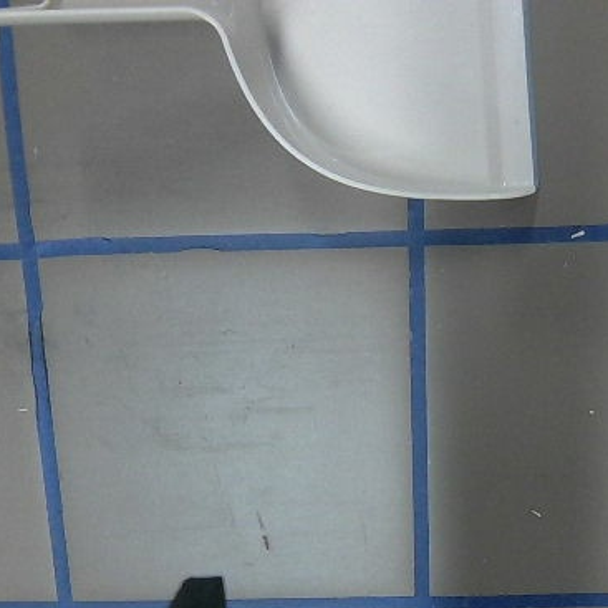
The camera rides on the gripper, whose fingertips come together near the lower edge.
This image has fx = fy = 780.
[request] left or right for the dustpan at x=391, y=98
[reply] left
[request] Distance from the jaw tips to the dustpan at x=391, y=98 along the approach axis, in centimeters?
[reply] 32.8
